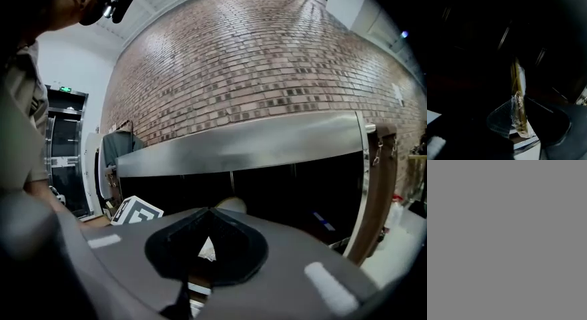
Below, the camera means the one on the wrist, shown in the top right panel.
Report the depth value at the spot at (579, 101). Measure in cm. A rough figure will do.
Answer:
Estimated at 30 cm.
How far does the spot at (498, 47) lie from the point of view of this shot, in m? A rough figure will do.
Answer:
It's roughly 0.42 m from the lens.
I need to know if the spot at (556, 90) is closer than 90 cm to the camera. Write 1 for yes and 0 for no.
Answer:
1
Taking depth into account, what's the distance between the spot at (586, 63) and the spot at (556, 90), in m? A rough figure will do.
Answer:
My estimate is 0.24 m.
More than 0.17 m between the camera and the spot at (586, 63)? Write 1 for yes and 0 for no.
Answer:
1
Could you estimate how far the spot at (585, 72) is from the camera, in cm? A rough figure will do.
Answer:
The spot at (585, 72) sits about 27 cm away.
